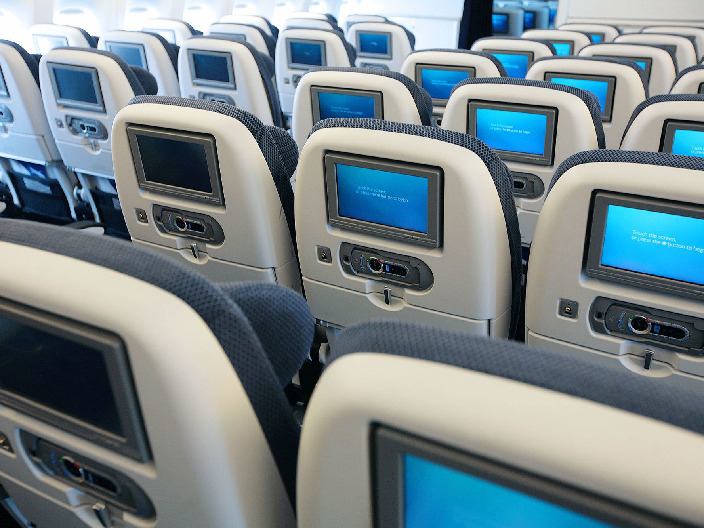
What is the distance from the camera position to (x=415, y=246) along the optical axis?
168cm

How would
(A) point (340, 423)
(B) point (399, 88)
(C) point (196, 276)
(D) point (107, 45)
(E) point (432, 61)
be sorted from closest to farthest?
(A) point (340, 423), (C) point (196, 276), (B) point (399, 88), (E) point (432, 61), (D) point (107, 45)

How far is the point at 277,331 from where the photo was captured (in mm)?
1061

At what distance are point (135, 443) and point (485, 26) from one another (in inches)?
438

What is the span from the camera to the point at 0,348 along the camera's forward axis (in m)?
0.91

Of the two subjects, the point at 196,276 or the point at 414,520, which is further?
the point at 196,276

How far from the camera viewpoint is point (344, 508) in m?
0.69

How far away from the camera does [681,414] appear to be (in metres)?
0.56

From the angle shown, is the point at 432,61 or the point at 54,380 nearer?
the point at 54,380

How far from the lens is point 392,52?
645cm

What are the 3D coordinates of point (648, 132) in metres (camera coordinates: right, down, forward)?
(1.01, -0.45, 2.07)

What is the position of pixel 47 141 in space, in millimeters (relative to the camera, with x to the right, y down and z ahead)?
(-2012, -812, 3916)

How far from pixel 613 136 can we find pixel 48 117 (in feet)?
10.7

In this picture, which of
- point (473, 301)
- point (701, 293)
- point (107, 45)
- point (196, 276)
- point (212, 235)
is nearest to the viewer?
point (196, 276)

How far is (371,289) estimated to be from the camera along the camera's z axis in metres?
1.88

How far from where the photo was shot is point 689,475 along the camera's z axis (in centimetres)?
48

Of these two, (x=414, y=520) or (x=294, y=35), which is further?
(x=294, y=35)

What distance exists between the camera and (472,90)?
7.83 feet

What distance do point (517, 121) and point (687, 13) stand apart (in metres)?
8.77

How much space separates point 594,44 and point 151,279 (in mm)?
4413

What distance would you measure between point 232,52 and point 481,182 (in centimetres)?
315

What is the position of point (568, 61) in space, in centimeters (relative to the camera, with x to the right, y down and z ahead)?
(113, -106, 316)

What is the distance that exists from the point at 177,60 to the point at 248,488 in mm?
5055
